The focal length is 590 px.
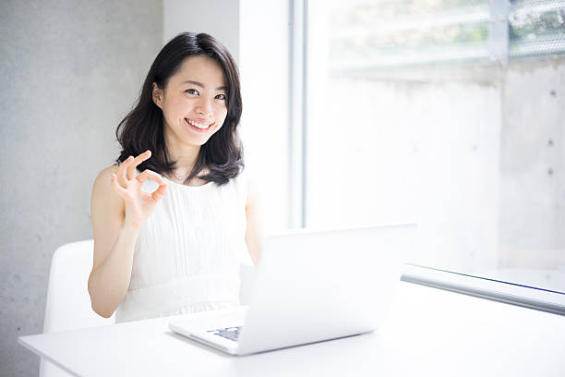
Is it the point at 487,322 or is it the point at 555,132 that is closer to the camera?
the point at 487,322

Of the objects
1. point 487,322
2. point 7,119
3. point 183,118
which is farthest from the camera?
point 7,119

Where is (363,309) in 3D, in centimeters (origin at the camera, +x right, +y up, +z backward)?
(16, -23, -114)

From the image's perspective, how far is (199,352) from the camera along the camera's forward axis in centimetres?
104

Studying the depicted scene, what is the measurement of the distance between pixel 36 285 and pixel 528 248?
180 centimetres

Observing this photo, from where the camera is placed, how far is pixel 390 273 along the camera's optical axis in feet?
3.74

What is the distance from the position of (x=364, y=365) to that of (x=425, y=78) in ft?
5.28

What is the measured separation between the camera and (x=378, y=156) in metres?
2.59

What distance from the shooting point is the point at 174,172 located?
1751 mm

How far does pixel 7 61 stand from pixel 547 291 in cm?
199

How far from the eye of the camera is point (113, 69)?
2453 millimetres

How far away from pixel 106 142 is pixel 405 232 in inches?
65.9

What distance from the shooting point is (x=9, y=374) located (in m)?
2.25

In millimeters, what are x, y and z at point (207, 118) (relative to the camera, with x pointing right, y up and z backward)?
(-213, 197, -1675)

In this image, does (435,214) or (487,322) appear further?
(435,214)

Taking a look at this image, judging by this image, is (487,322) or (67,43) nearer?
(487,322)

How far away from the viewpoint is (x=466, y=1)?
206 centimetres

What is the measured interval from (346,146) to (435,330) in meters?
1.53

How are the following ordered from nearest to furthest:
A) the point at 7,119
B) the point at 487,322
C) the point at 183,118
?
the point at 487,322 < the point at 183,118 < the point at 7,119

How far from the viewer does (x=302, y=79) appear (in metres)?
2.44

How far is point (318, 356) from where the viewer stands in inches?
41.0

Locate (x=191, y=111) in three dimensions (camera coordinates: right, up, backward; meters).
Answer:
(-0.26, 0.22, -1.67)

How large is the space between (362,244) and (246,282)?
4.08ft
